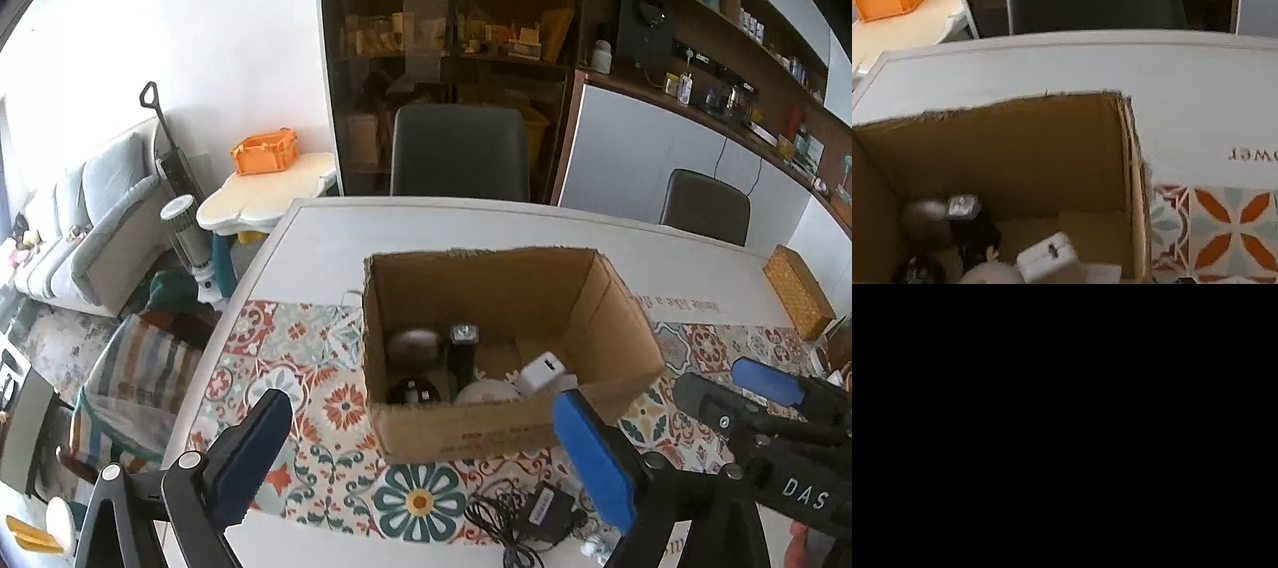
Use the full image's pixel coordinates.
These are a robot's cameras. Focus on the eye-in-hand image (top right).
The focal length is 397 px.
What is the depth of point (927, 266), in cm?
34.6
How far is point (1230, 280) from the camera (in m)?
0.32
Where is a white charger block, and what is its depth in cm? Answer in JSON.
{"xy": [1050, 258], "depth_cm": 29.5}
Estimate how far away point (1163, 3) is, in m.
0.79
